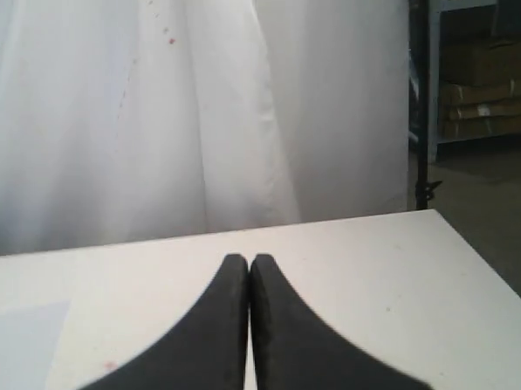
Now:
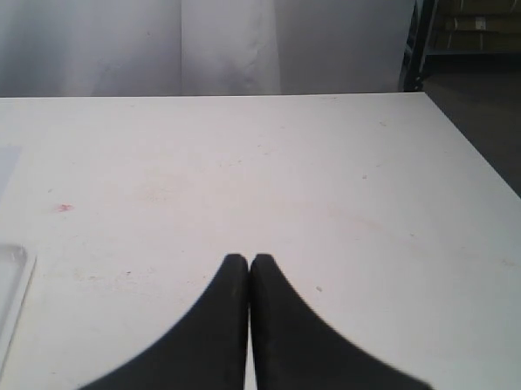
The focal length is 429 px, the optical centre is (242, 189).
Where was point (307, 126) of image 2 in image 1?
[328, 258]
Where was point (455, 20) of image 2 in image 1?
[458, 110]
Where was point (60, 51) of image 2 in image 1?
[99, 205]
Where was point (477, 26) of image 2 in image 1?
[481, 113]
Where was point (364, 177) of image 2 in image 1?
[389, 311]
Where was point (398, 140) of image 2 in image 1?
[417, 265]
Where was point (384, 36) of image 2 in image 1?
[388, 157]
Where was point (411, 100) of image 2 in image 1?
[423, 218]
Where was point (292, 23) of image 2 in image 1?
[302, 157]
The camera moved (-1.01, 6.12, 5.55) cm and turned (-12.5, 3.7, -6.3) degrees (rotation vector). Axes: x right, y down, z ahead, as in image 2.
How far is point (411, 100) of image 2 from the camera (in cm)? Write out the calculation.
In image 1: (423, 218)
Lens distortion: small
With the camera's turn undone = (423, 218) rotated by (12.5, -3.7, 6.3) degrees = (393, 142)
Shift in y = 142 − 100 = 42 px
Pixels from centre = 142 − 189 = -47 px
Depth = (focal length × move down − pixels from centre × move ahead) / shift = (429 × 6.12 − (-47) × 5.55) / 42 = (2625.48 − (-260.85)) / 42 = 2886.33 / 42 = 68.7 cm
